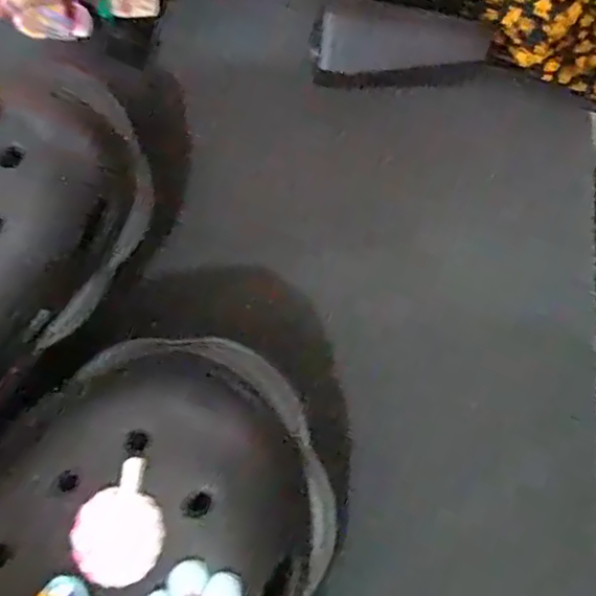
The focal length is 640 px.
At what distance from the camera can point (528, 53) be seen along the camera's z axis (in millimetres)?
248

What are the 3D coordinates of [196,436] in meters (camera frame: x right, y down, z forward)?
(-0.028, 0.039, 0.191)

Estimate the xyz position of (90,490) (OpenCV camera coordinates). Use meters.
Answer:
(-0.054, 0.050, 0.183)

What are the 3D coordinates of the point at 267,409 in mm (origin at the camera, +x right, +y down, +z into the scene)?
(-9, 34, 205)

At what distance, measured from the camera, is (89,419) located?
0.189 metres

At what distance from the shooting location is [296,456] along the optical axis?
0.201 meters

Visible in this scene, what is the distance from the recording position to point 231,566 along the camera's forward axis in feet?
0.578

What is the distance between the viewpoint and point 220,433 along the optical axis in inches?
7.66

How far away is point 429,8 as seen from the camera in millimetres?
236

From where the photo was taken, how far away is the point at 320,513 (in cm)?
20.0

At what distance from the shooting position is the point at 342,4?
0.236m

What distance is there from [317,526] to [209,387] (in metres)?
0.052

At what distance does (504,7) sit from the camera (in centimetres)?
24.4
